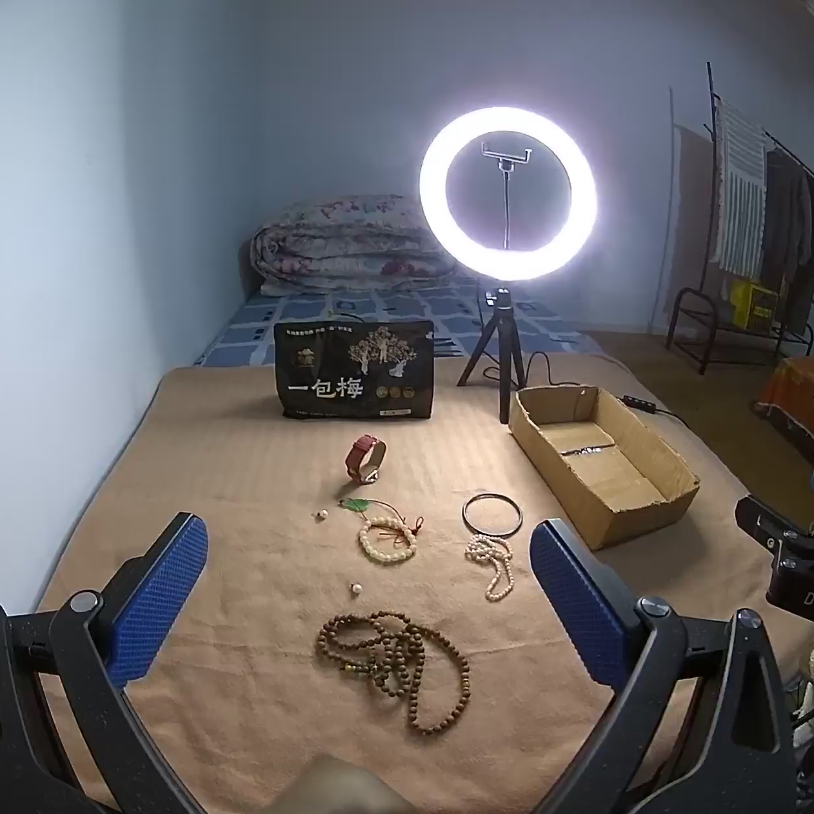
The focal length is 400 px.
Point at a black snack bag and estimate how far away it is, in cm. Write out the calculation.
Location: (353, 371)
Opposite edges: (274, 369), (434, 369)
Size in the image = 434 - 274 = 160 px
True size ≈ 23.9 cm
Depth = focal length · true size / size in the image = 400 · 23.9 / 160 = 59.8 cm
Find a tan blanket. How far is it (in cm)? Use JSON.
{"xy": [235, 464], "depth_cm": 51.4}
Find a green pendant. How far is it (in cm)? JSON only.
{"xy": [356, 506], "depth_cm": 45.0}
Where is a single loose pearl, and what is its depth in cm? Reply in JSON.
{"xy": [356, 587], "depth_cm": 34.7}
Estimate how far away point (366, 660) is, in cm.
28.5
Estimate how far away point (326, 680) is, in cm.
27.1
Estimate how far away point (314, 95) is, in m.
1.295
